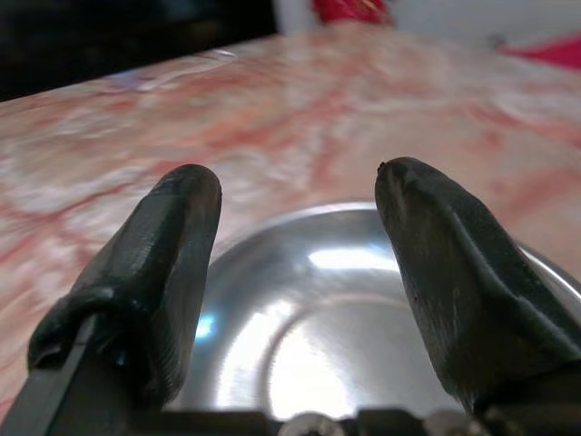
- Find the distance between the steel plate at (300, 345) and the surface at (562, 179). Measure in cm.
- 23.5 centimeters
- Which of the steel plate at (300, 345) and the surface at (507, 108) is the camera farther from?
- the surface at (507, 108)
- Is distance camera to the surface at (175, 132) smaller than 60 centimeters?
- yes
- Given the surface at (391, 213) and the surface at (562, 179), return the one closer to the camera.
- the surface at (391, 213)
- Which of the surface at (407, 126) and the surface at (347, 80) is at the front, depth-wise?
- the surface at (407, 126)
